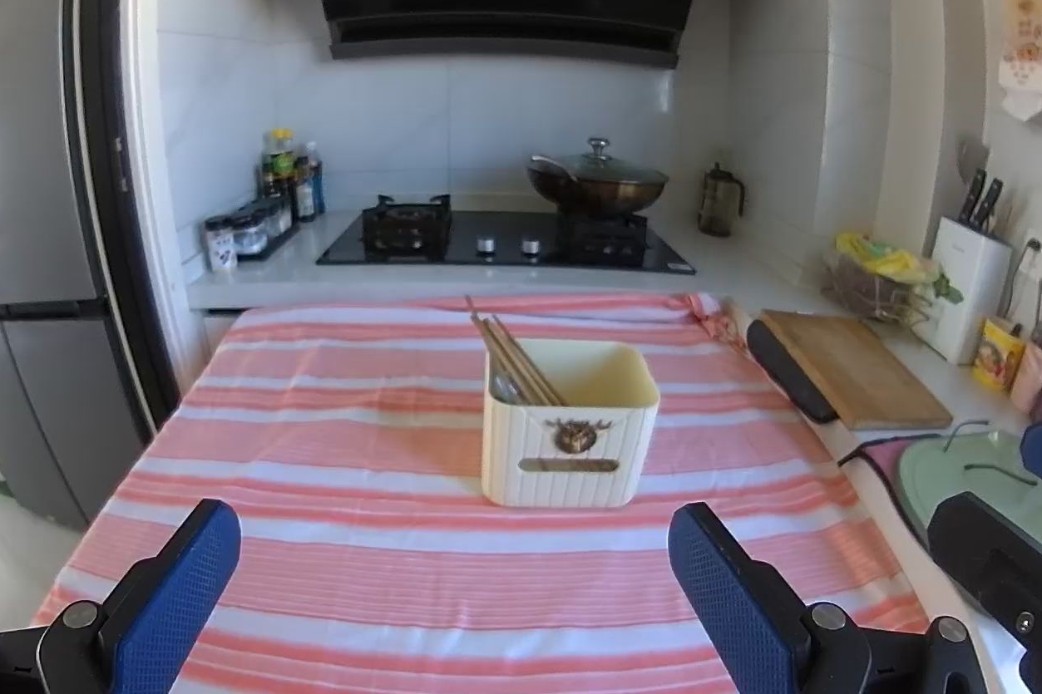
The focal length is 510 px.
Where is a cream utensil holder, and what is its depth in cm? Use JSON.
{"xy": [578, 452], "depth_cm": 45.6}
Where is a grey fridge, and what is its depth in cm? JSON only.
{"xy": [28, 174], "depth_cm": 73.8}
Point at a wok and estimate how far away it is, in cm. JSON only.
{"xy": [601, 185], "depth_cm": 94.7}
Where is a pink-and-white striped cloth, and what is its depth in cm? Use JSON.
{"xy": [407, 643], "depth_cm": 36.3}
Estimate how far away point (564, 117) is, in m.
1.246
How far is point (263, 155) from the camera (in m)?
1.219
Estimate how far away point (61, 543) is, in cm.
124.0
